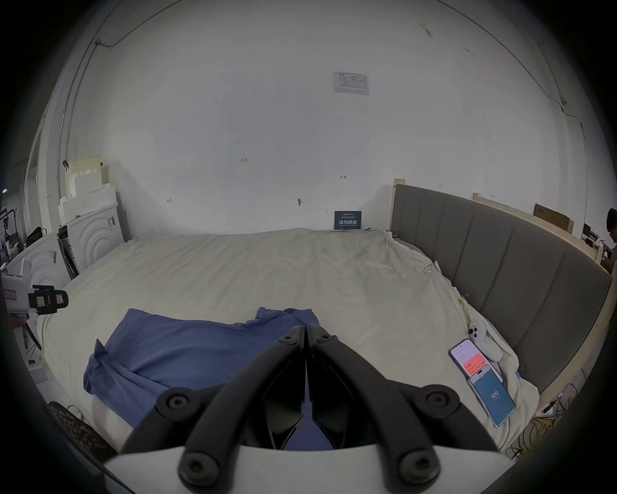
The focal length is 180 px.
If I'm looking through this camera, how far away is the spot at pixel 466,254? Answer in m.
It's about 0.428 meters away.
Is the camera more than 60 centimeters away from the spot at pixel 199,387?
No
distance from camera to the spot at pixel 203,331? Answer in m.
It's about 0.382 meters away.
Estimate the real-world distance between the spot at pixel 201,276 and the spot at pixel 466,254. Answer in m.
About 0.926 meters apart.
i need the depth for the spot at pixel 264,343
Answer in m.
About 0.362 meters.
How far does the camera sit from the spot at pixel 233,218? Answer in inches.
It's about 45.1 inches away.
